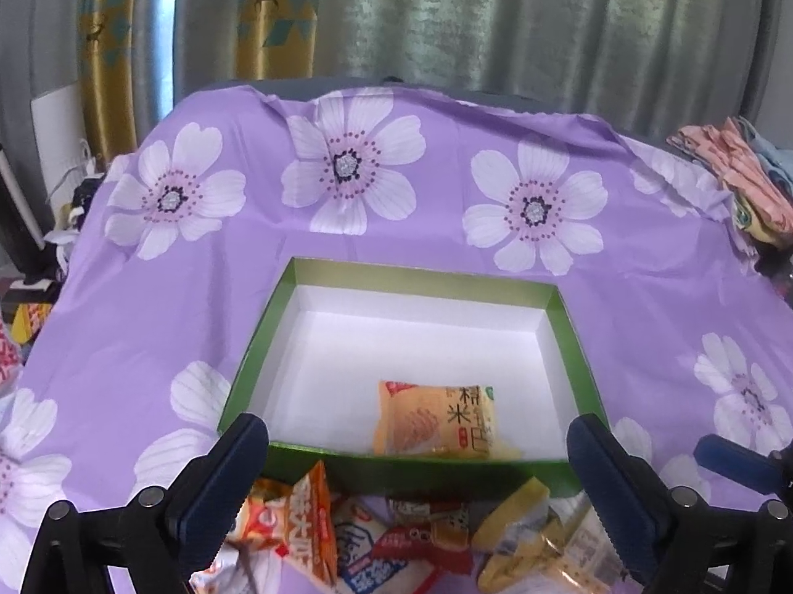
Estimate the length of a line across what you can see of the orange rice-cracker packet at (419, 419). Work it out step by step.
Actual size ~ 8.5 cm
Opposite edges: (379, 418), (495, 423)
Size in the image = sqrt((495 - 379)**2 + (423 - 418)**2) = 116 px
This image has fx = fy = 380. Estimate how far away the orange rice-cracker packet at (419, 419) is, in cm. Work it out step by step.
Depth = focal length * actual size / size in the image = 380 * 8.5 / 116 = 27.8 cm
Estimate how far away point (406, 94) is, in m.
0.505
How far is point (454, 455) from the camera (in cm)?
23.9
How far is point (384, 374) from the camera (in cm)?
35.4
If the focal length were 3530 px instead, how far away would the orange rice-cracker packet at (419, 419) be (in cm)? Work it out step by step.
Depth = focal length * actual size / size in the image = 3530 * 8.5 / 116 = 258.7 cm
